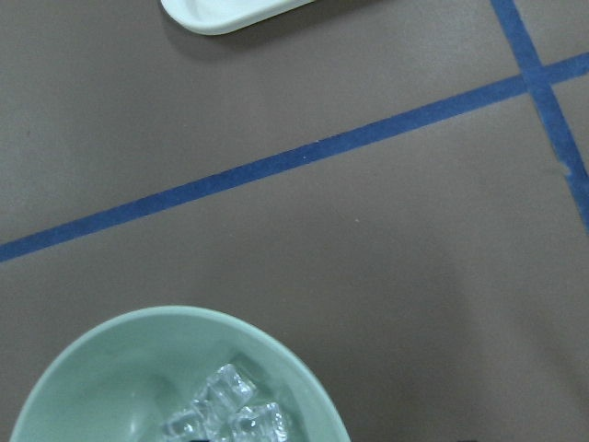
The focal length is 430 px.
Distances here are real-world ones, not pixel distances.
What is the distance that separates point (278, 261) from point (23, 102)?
0.605 ft

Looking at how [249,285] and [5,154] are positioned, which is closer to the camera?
[249,285]

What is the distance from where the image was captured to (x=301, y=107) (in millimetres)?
219

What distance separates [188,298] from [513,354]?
0.15m

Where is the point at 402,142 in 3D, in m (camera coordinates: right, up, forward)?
(0.052, 0.037, 0.206)

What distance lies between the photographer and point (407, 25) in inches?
8.45

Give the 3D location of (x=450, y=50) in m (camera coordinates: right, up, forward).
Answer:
(0.076, 0.083, 0.209)

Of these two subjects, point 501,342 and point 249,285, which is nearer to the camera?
point 501,342

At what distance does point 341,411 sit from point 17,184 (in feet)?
0.72

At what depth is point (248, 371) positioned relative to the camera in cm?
18.8

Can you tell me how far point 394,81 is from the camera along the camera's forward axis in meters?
0.21

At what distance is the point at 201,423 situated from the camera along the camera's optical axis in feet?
0.63

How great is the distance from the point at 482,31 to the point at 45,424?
0.26 m

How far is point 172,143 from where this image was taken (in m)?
0.23

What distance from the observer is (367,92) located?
21.3cm

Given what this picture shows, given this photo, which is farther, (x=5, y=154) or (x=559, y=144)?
(x=5, y=154)

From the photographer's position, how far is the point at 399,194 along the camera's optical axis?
0.20 m

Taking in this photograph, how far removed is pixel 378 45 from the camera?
0.22 metres

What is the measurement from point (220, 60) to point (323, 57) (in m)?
0.06

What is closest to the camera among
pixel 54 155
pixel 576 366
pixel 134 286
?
pixel 576 366

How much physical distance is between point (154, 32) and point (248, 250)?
0.453 ft

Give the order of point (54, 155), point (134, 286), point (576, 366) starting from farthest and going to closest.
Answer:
point (54, 155)
point (134, 286)
point (576, 366)

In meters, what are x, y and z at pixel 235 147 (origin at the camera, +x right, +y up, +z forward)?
(-0.032, 0.038, 0.223)
